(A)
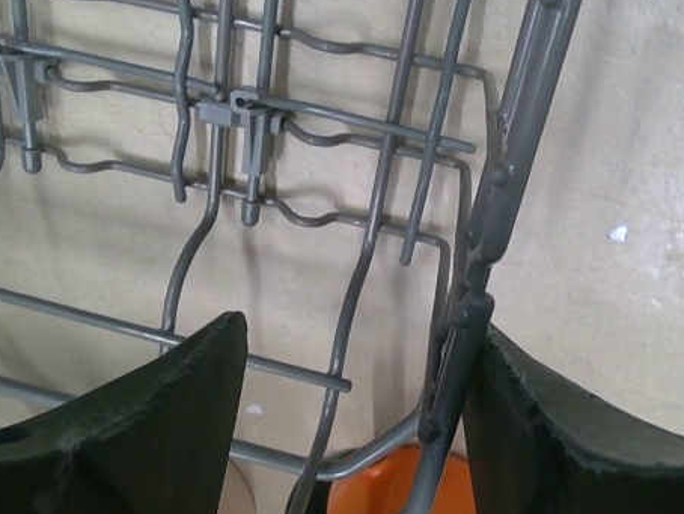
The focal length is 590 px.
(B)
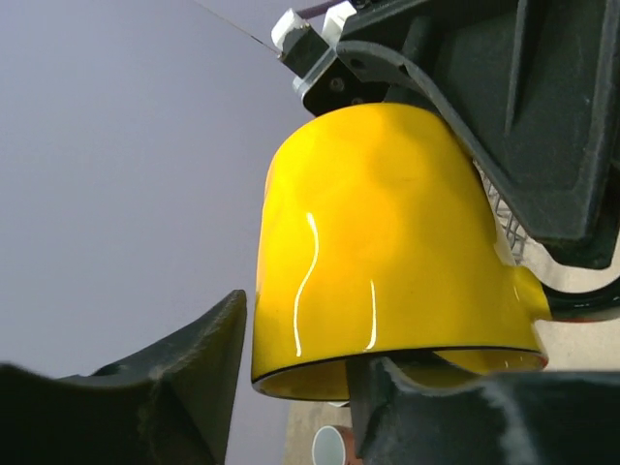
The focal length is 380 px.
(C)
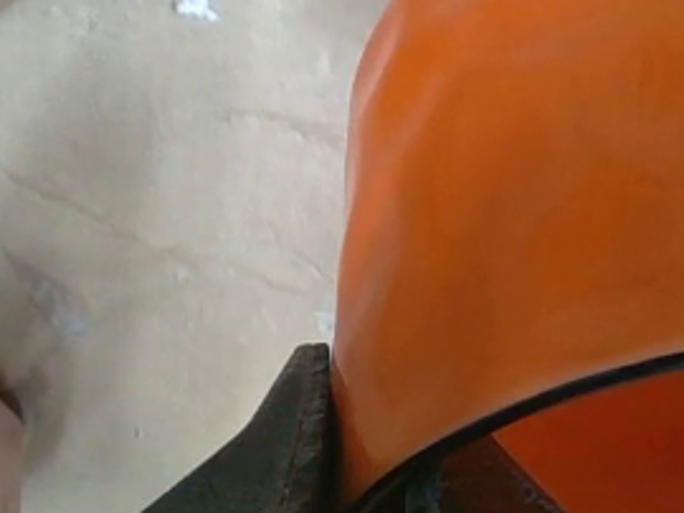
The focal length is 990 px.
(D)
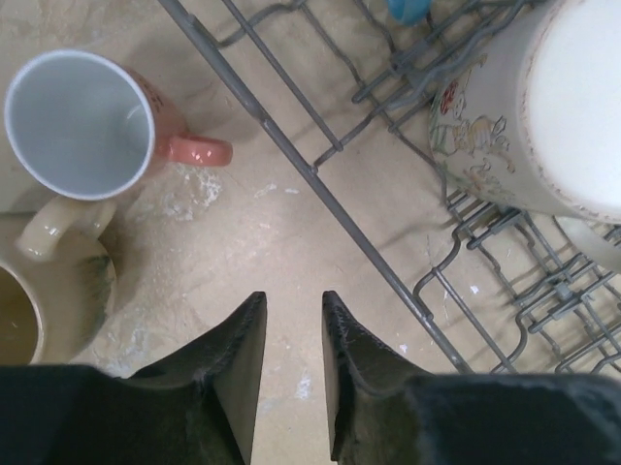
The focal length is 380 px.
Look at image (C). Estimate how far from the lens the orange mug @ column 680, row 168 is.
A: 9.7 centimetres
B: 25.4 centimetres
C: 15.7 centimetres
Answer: A
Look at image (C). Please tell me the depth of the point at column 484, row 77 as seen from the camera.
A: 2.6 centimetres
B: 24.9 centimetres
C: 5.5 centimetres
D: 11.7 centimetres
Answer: D
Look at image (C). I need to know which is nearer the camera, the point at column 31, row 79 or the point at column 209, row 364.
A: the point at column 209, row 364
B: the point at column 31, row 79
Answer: B
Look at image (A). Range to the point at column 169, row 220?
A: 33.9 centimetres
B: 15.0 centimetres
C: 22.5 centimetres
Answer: C
